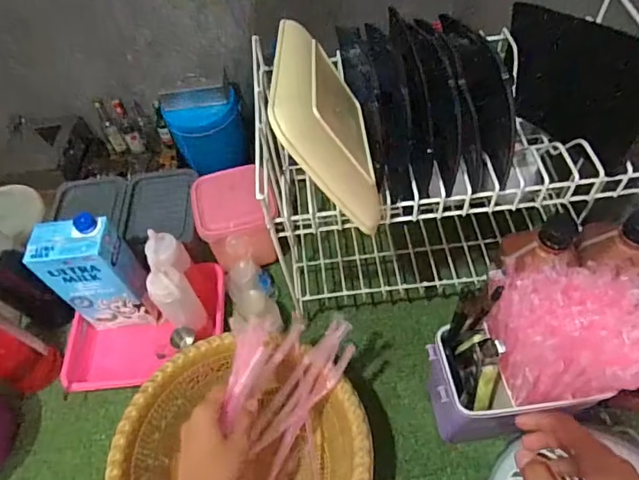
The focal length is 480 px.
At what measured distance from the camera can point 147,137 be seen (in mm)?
2055

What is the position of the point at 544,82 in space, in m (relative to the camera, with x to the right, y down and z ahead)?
(0.251, -0.175, 0.537)

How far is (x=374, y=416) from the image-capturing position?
2.090 ft

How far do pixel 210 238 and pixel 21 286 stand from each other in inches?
11.61

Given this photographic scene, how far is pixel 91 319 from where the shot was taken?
71.0cm

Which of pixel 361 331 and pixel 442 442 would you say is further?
pixel 361 331

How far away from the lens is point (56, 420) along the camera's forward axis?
0.668 metres

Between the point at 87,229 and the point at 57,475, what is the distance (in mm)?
327

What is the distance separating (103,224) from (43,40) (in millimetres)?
1708

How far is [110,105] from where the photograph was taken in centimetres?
196.6

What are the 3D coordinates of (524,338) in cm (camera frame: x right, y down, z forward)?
(17.9, 8.6, 42.1)

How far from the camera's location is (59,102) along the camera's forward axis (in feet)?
6.582

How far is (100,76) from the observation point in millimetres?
1939

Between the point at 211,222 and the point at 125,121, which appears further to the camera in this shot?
the point at 125,121

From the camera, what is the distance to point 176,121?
172.9 centimetres

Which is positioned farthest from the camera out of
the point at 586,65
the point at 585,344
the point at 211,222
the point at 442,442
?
the point at 211,222

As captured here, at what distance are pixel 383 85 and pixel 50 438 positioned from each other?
64.8 centimetres

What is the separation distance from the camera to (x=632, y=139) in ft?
1.465

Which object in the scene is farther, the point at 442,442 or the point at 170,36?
the point at 170,36

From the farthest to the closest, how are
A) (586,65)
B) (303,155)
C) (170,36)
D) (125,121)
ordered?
(125,121) → (170,36) → (586,65) → (303,155)

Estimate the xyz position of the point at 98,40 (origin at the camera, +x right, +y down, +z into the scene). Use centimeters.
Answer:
(-85.4, -77.1, 186.5)

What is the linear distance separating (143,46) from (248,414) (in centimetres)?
174.7

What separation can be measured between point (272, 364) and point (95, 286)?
29.3 centimetres
